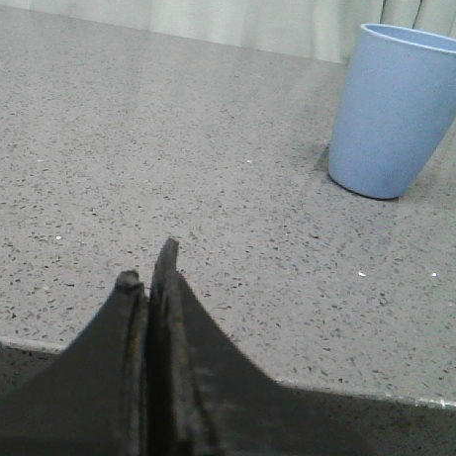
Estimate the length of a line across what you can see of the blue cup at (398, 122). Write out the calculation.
Physical span ≈ 11.9 cm
Edge pixels: (379, 198), (421, 32)
Span in pixels = √((421 − 379)² + (198 − 32)²) = 171 px
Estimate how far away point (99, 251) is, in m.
0.239
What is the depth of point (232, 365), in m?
0.078
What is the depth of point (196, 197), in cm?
30.4
